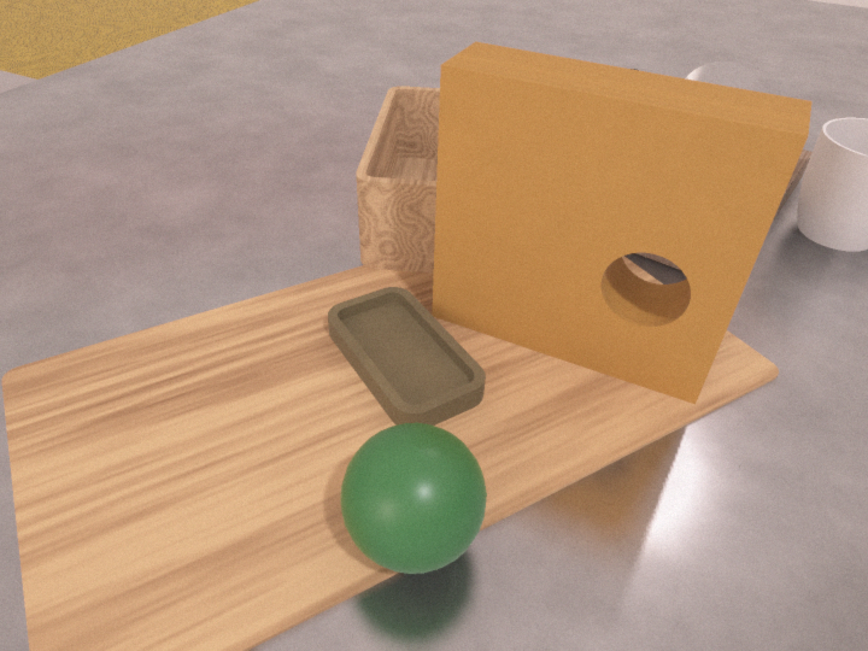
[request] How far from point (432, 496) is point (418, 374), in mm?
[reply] approx. 122 millimeters
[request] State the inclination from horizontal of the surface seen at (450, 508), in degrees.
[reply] approx. 50°
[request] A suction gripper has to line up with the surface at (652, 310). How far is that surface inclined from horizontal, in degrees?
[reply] approx. 17°
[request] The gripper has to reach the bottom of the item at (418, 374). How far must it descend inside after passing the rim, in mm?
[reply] approx. 8 millimeters
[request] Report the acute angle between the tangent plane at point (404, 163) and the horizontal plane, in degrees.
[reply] approx. 2°
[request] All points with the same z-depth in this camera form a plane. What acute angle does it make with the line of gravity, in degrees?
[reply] approx. 40°
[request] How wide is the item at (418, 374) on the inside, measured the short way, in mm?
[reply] approx. 43 millimeters
